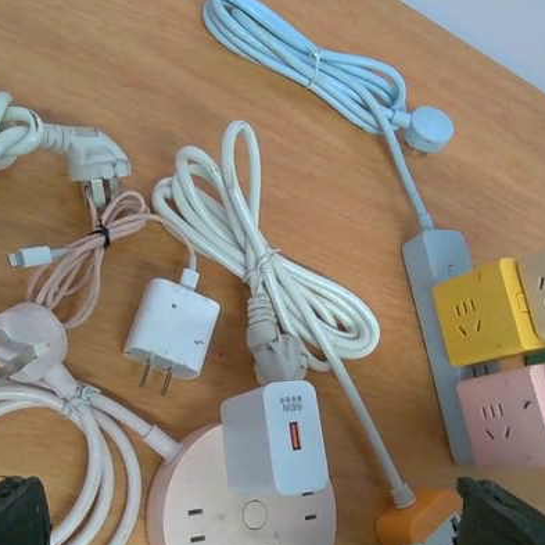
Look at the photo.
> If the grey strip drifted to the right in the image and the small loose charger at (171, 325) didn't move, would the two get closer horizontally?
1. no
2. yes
1. no
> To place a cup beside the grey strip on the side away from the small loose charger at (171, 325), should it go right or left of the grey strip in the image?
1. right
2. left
1. right
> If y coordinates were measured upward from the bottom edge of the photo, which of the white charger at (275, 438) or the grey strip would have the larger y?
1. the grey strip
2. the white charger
1. the grey strip
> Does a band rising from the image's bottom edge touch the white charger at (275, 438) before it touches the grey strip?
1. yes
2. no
1. yes
